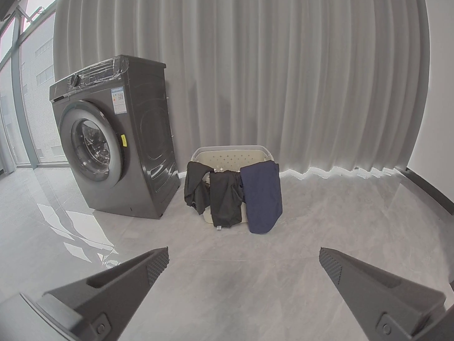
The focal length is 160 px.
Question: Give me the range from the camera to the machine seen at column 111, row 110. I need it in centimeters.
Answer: roughly 56.8 centimeters

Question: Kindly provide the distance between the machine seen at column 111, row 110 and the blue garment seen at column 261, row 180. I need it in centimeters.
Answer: roughly 72.0 centimeters

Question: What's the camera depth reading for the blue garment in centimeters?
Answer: roughly 68.8 centimeters

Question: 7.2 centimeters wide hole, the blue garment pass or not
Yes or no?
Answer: no

